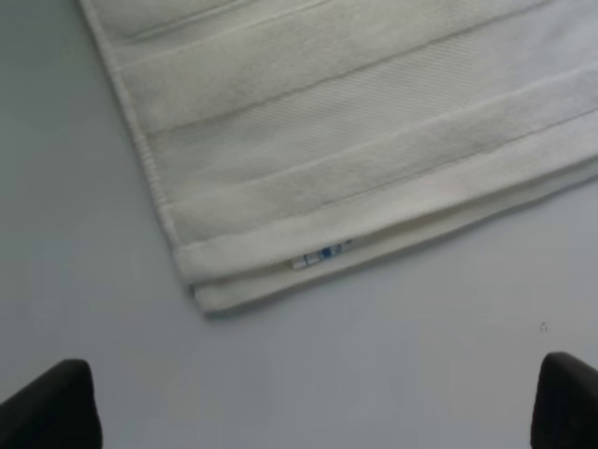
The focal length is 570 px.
the small blue-printed tag at pixel (323, 254) distance from lens ... 24.4 centimeters
measured distance the small blue-printed tag at pixel (323, 254) to the spot at pixel (106, 146) ... 10.1 centimeters
range to the spot at pixel (106, 146) ... 23.7 centimeters
camera depth of the spot at pixel (132, 187) ... 24.0 centimeters
the spot at pixel (388, 61) z distance from camera ... 23.4 centimeters
line length the spot at pixel (388, 61) to the spot at pixel (448, 49) ... 2.5 centimeters
